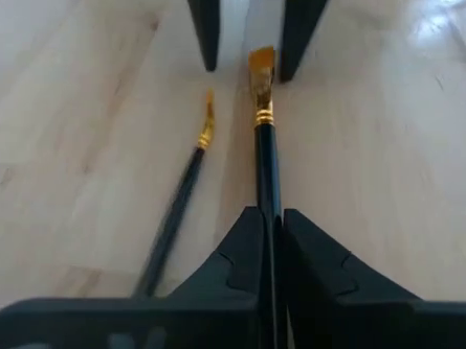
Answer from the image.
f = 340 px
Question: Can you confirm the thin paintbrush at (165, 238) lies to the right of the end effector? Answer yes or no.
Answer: No.

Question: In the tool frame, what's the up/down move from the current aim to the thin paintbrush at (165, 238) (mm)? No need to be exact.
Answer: Up: 4 millimetres.

